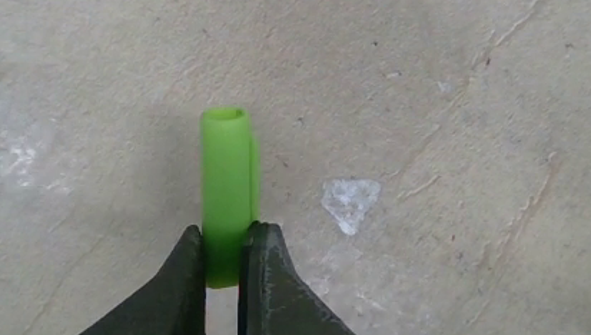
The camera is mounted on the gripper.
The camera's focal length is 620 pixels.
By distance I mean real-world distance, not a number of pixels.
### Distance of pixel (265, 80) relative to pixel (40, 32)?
roughly 5.9 cm

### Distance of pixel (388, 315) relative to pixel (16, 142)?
roughly 11.8 cm

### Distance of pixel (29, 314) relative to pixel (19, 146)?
roughly 4.9 cm

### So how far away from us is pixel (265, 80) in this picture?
The camera is 16.4 cm from pixel (265, 80).

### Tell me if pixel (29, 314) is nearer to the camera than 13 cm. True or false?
False

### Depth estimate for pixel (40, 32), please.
That's 15.2 cm.

